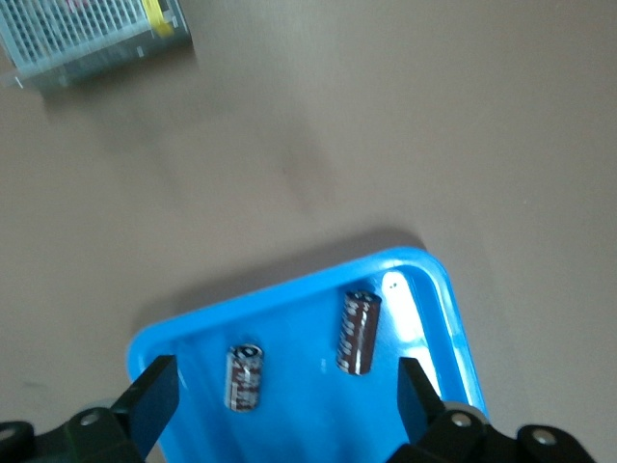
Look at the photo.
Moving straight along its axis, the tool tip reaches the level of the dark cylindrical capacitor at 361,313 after 12.0 centimeters.
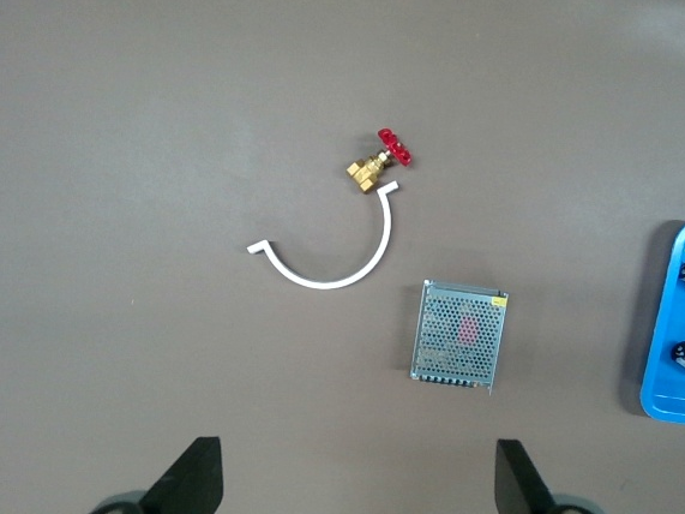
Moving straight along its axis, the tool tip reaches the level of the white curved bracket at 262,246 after 40.7 centimeters.
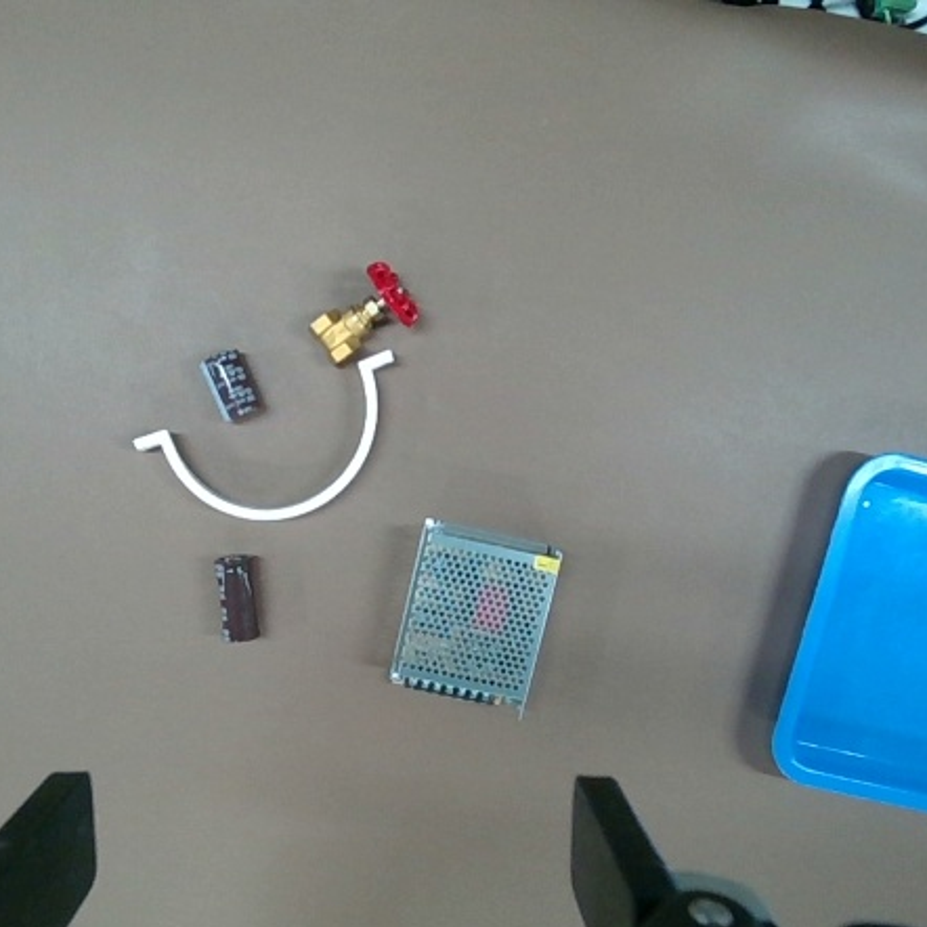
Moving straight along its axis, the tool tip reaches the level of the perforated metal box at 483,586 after 42.7 centimeters.
